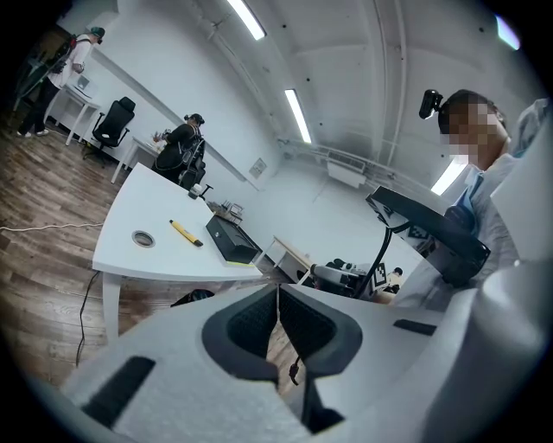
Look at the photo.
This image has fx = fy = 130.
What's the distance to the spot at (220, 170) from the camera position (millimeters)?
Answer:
3227 mm.
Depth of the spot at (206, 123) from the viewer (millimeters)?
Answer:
2320 mm.
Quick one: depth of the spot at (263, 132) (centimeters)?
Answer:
337.2 cm.
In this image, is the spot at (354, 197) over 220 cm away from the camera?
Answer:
Yes.
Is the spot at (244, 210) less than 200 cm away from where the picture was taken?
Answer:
No.
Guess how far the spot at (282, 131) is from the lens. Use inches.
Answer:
132.8 in.
